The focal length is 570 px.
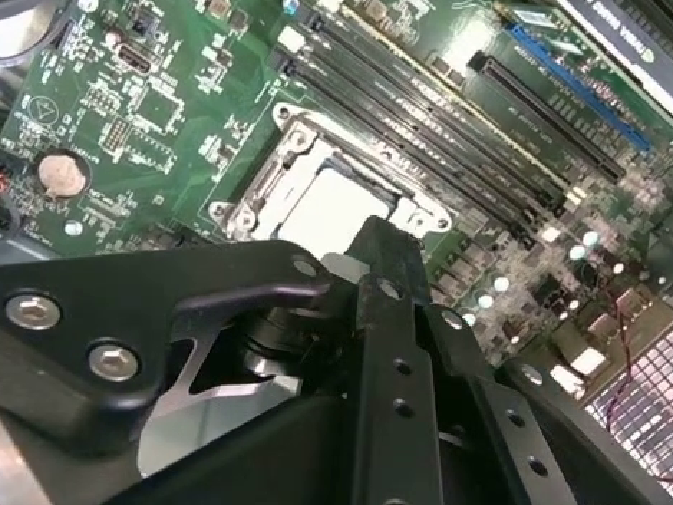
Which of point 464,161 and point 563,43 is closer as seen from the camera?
point 563,43

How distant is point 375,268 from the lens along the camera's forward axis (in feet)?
0.46

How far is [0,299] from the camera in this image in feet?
0.24

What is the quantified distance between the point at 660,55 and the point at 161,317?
185 millimetres

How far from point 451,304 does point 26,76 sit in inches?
9.02

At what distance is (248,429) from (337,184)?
0.645 ft

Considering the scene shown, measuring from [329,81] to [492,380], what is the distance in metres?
0.18

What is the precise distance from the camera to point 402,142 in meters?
0.27

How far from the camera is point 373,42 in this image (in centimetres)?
24.5

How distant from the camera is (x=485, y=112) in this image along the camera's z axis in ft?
0.86

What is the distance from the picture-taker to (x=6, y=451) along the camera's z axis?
6.8 cm

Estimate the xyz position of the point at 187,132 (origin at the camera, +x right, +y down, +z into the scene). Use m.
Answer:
(-0.067, -0.054, 0.260)

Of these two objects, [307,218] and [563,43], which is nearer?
[563,43]

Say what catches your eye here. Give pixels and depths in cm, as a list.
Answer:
- cpu [325,214]: 27.2 cm

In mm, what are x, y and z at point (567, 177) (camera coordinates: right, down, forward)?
(114, -37, 279)

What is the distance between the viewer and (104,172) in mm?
266

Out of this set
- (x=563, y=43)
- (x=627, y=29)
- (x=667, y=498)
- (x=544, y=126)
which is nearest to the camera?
(x=667, y=498)

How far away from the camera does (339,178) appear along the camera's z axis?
10.46 inches
